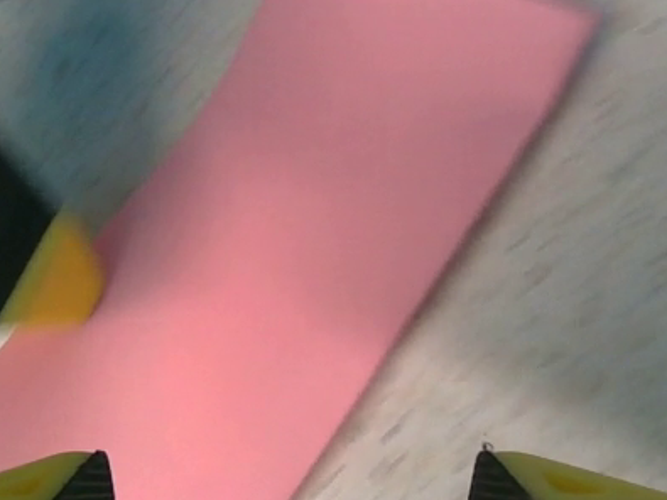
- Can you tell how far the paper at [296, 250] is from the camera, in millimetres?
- ~196 millimetres
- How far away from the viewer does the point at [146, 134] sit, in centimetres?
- ~22.2 centimetres
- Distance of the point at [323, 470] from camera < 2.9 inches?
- no
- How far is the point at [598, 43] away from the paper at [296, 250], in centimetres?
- ~9.9 centimetres
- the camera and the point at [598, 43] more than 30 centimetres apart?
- no
